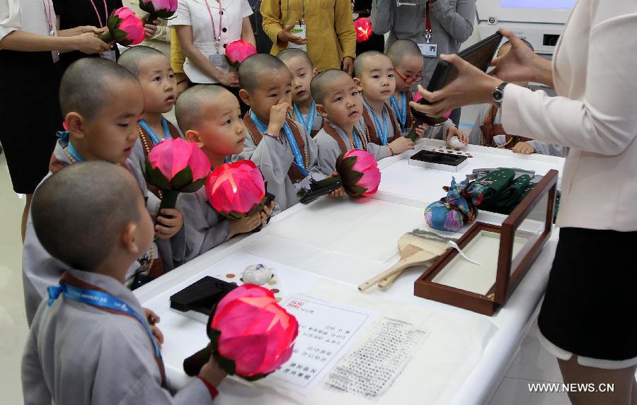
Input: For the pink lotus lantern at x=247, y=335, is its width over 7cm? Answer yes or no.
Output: Yes.
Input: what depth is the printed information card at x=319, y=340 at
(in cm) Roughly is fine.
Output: I'd say 152cm.
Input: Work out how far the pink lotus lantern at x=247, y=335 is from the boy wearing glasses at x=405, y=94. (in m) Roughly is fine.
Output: Looks like 2.13m.
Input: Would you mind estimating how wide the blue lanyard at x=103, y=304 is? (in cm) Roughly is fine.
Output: Just about 2cm.
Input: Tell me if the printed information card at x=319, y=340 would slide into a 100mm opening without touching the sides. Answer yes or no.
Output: No.
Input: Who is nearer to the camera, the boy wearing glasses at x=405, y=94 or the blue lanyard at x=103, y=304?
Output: I'd say the blue lanyard.
